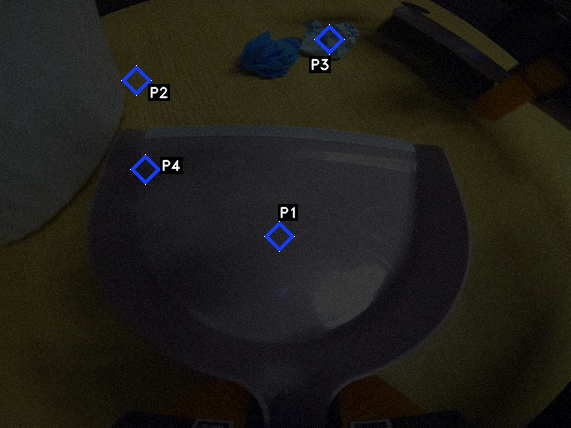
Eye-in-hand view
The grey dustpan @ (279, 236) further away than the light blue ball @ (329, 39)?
No
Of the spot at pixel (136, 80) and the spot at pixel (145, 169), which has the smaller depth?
The spot at pixel (145, 169)
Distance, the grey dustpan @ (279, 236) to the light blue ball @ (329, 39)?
21.3 centimeters
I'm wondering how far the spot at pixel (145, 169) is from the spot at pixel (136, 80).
13.4 centimeters
